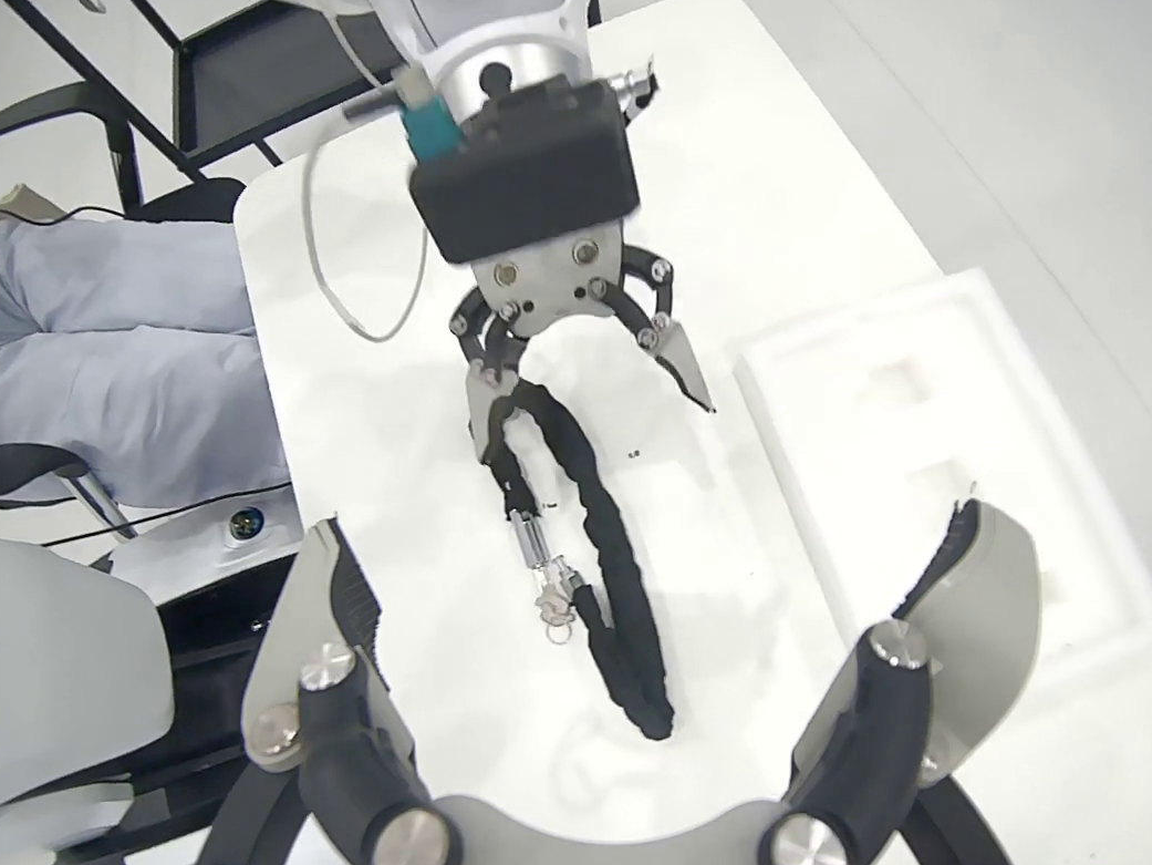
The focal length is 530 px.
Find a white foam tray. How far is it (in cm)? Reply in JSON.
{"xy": [895, 408], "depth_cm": 39.7}
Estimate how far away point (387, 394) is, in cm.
47.7
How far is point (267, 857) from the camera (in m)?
0.07
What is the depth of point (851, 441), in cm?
39.2
